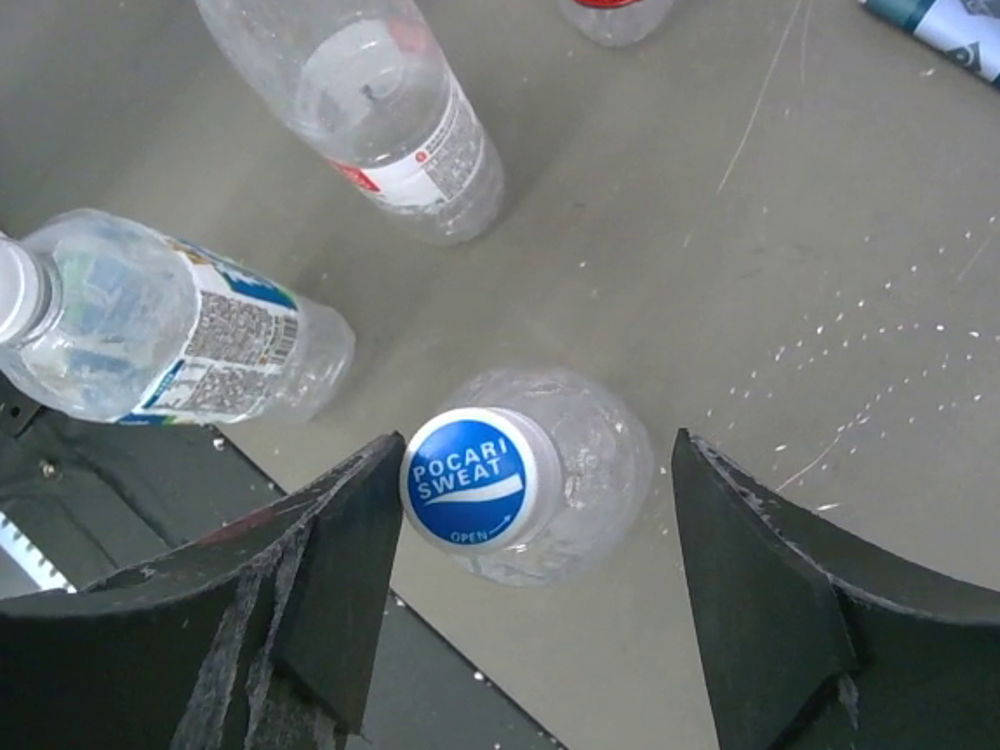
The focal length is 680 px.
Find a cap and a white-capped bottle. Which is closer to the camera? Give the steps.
Cap: at (480, 481), depth ≈ 13.1 cm
White-capped bottle: at (306, 11), depth ≈ 19.5 cm
Compare the depths: 13.1 < 19.5
Closer to the camera: cap
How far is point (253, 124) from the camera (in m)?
0.39
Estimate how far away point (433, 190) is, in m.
0.29
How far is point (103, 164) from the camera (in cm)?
40.5
